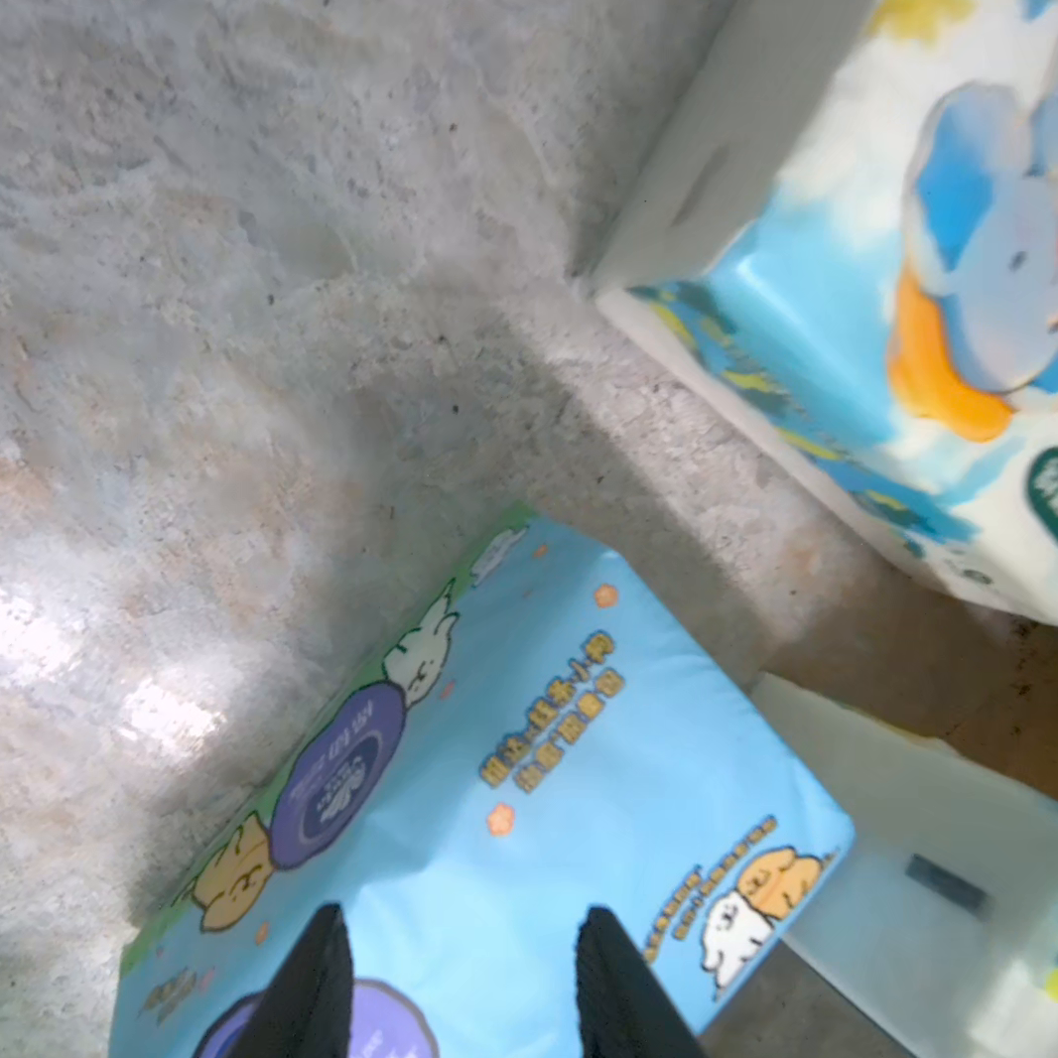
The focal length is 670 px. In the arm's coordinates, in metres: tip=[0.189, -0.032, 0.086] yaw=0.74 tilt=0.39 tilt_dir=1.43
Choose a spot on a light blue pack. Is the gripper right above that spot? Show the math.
Light blue pack: pixel (537, 766)
Going straight down, the gripper lands at: (424, 832)
Gap right in the picture ≈ 0.021 m
Gap up in the picture ≈ 0.008 m
Picture right, in the arm's axes = (cos(yaw), sin(yaw)) = (cos(0.74), sin(0.74)) = (0.738, 0.674)
Picture up, in the arm's axes = (-sin(yaw), cos(yaw)) = (-0.674, 0.738)
Move = gap right × picture right + gap up × picture up = 0.021 × (0.738, 0.674) + 0.008 × (-0.674, 0.738) = (0.010, 0.020) m
Goal = tip + move = (0.189, -0.032) + (0.010, 0.020) = (0.199, -0.012) m
Distance to move = √(0.010² + 0.020²) = 0.022 m
Lined up (within 0.02 m)? 0.022 ≥ 0.02, so no
